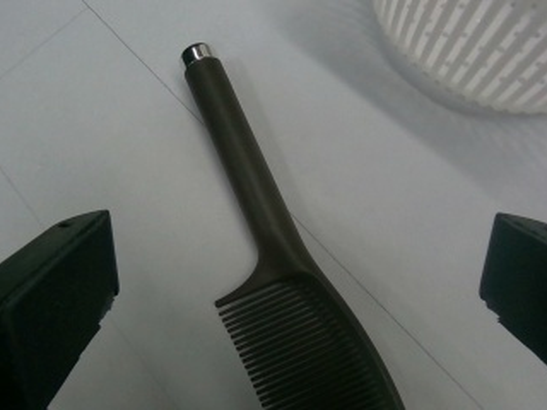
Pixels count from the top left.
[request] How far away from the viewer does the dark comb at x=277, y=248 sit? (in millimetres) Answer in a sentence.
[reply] Relative to the camera, the dark comb at x=277, y=248 sits at a depth of 156 mm.
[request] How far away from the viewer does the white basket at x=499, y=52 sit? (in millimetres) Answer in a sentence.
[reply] Relative to the camera, the white basket at x=499, y=52 sits at a depth of 149 mm.
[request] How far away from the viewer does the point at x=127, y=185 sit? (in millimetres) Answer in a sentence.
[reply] Relative to the camera, the point at x=127, y=185 sits at a depth of 180 mm.
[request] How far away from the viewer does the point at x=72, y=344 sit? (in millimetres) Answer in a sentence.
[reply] Relative to the camera, the point at x=72, y=344 sits at a depth of 72 mm.
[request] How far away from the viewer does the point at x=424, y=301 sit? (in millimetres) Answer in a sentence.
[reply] Relative to the camera, the point at x=424, y=301 sits at a depth of 158 mm.
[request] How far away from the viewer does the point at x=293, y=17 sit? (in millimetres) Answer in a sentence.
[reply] Relative to the camera, the point at x=293, y=17 sits at a depth of 195 mm.
